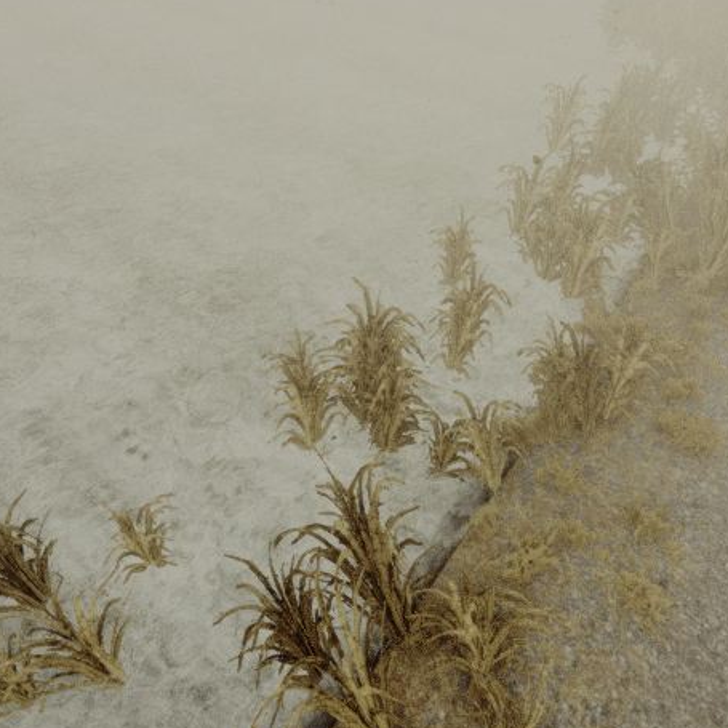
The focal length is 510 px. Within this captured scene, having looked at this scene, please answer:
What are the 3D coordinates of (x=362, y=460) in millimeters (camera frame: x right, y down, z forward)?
(-11, 1123, 6322)

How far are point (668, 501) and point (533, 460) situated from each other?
4.56 ft

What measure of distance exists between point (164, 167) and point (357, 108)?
5757 mm

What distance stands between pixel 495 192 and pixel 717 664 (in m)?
8.84

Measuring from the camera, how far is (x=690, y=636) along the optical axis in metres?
4.64

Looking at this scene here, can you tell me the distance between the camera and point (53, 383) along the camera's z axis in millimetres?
6986

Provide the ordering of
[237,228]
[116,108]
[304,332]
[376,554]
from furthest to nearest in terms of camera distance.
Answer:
1. [116,108]
2. [237,228]
3. [304,332]
4. [376,554]

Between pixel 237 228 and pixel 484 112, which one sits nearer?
pixel 237 228

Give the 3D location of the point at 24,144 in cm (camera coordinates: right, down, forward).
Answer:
(-775, -505, 1150)

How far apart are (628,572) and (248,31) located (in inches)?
816

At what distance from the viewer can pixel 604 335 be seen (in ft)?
23.4

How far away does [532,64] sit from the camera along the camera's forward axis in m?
16.5

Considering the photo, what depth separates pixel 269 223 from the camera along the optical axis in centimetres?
973

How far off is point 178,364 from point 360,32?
17025 mm

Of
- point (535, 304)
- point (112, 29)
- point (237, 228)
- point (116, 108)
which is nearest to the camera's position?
point (535, 304)

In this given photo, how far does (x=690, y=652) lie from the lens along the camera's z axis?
456cm

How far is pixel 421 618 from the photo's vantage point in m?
4.90

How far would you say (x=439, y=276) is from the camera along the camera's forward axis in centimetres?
875

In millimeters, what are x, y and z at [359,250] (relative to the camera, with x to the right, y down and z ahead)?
(-82, -2113, 9209)

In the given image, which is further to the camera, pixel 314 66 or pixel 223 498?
pixel 314 66

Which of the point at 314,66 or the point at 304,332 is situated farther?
the point at 314,66

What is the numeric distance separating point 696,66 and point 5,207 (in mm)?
16307

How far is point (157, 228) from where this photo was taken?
9.51 metres
